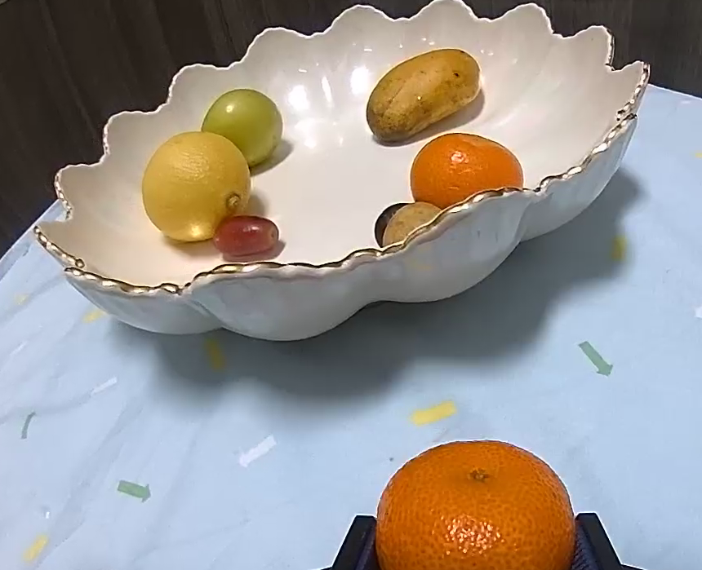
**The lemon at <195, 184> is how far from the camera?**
That's 0.223 m.

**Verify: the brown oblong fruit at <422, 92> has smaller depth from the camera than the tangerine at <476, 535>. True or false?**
False.

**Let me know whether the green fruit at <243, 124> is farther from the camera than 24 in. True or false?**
False.

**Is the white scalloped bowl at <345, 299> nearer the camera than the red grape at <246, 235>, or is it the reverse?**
The closer one is the white scalloped bowl.

